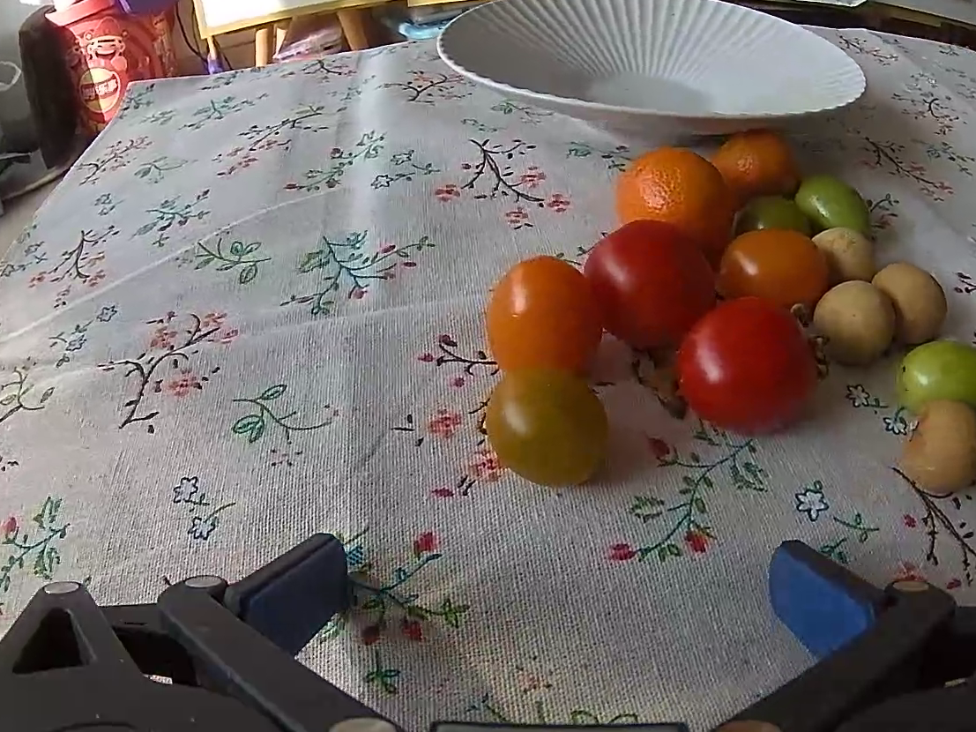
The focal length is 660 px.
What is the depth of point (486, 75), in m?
0.273
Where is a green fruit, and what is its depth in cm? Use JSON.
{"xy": [942, 369], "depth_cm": 16.3}
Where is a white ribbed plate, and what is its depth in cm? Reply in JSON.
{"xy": [644, 63], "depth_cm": 33.4}
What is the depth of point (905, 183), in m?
0.271
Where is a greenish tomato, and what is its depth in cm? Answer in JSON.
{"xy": [545, 421], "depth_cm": 15.1}
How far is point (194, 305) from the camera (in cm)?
21.2
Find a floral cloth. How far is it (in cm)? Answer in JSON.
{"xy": [222, 353], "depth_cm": 19.3}
